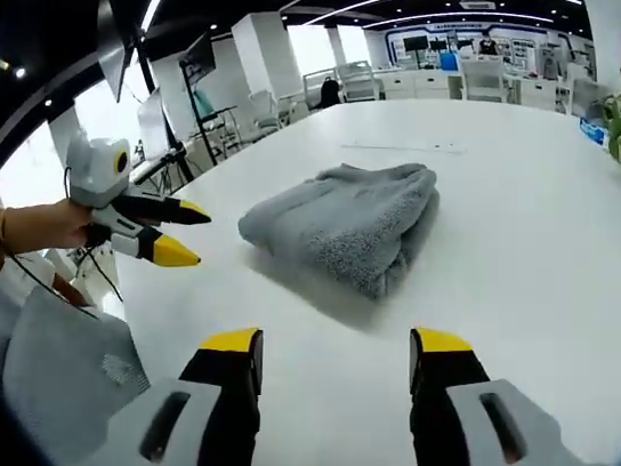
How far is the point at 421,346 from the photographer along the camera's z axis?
0.269ft

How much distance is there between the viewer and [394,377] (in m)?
0.15

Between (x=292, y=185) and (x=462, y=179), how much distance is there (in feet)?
0.98

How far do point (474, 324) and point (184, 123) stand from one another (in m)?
5.15

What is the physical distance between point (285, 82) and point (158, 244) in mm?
4681

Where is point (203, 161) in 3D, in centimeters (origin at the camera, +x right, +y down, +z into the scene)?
(-110.5, -71.7, 223.8)

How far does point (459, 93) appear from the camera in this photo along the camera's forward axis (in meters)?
1.96

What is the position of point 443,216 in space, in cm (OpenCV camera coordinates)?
(16.1, -1.9, 26.2)

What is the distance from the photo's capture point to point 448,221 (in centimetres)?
25.3

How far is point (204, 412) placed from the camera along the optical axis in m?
0.05

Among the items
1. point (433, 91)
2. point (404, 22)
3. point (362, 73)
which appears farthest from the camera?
point (404, 22)

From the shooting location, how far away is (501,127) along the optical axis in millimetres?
429

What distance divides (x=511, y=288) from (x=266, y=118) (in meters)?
3.56

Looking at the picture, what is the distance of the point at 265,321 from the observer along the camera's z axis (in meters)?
0.23

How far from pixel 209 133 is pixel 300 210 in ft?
7.65

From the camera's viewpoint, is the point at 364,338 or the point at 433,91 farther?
the point at 433,91

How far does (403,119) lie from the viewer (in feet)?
2.07

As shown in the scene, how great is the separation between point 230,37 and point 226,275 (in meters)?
5.79

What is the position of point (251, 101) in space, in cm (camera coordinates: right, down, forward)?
(-94.2, -202.0, 326.8)

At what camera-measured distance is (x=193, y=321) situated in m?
0.25

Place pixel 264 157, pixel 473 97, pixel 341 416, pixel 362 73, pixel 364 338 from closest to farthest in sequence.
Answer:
pixel 341 416
pixel 364 338
pixel 264 157
pixel 473 97
pixel 362 73

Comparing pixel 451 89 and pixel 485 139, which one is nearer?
pixel 485 139

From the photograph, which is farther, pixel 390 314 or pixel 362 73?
pixel 362 73
